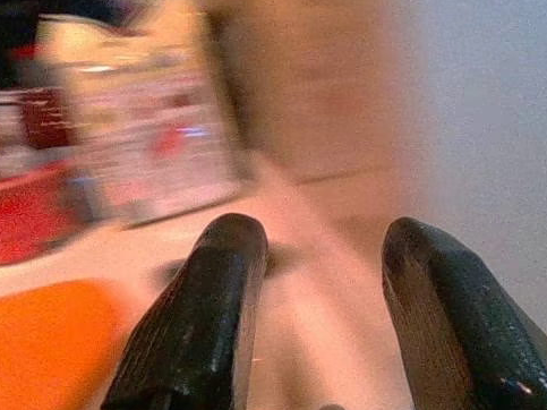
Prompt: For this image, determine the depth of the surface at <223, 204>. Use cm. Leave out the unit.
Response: 43.9

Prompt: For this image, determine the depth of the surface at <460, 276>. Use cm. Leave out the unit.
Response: 7.0

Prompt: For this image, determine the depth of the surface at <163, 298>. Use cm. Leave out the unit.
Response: 7.0

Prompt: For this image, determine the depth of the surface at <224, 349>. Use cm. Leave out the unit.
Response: 6.1

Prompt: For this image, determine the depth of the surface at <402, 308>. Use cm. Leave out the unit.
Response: 8.7

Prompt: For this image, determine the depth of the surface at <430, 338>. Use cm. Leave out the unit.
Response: 7.1

